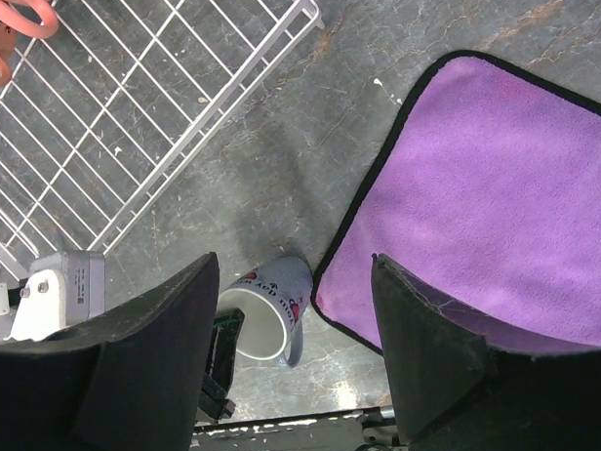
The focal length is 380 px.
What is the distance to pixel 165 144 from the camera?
1.241 ft

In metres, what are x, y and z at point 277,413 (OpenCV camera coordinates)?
(-0.027, 0.224, 0.453)

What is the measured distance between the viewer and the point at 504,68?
29.1cm

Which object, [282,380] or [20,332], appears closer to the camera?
[20,332]

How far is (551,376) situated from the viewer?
0.154 feet

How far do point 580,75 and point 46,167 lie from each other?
20.27 inches

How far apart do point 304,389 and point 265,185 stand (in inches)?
9.37

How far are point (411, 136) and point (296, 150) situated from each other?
10.3 centimetres

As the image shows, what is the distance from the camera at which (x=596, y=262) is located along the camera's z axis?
31.9 centimetres

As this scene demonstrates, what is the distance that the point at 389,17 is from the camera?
11.91 inches

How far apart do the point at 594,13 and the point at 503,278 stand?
21.3 centimetres

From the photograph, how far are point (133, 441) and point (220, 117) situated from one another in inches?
12.52

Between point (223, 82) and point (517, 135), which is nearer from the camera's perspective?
point (517, 135)

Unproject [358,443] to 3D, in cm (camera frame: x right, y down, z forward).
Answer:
(6.7, 25.2, 43.9)

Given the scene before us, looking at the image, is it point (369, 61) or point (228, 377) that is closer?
point (228, 377)

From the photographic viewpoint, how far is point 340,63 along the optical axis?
12.64 inches

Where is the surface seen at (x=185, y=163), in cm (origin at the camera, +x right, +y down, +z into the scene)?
(-11.4, -6.2, 37.8)

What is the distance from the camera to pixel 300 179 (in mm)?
359

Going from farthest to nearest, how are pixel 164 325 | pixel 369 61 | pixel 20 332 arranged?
pixel 369 61 > pixel 20 332 > pixel 164 325

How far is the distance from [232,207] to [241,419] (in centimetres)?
27.1

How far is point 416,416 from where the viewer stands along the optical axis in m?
0.096

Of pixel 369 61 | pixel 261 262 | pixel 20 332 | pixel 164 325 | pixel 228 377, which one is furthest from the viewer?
pixel 261 262

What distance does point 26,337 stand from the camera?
19.4 cm
